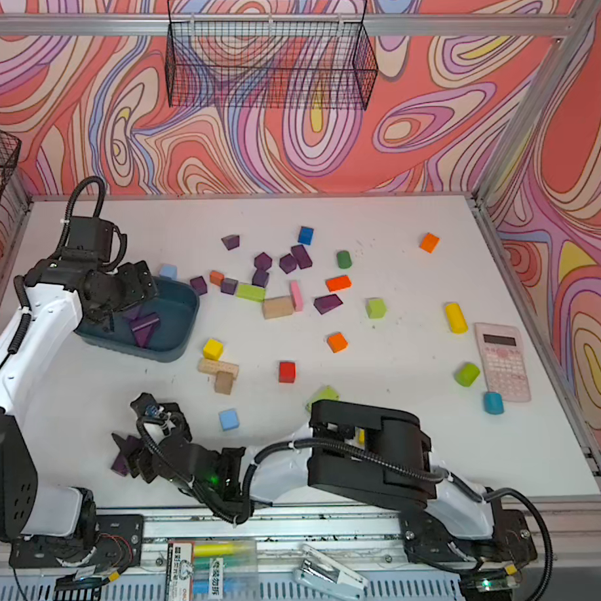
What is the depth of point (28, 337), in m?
0.507
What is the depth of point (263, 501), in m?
0.653
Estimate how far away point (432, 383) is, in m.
0.921
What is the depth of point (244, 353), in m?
0.953
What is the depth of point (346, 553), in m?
0.740
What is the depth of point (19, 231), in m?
1.219
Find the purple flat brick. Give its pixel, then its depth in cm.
(324, 304), 101.8 cm
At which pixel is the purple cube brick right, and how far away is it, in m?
(303, 258), 1.096 m
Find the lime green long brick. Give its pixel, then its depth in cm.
(253, 292), 104.3 cm
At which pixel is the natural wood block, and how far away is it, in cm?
(273, 308), 101.0 cm
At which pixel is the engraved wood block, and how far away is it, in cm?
(209, 366), 92.2 cm
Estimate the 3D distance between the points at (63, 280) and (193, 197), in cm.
70.7
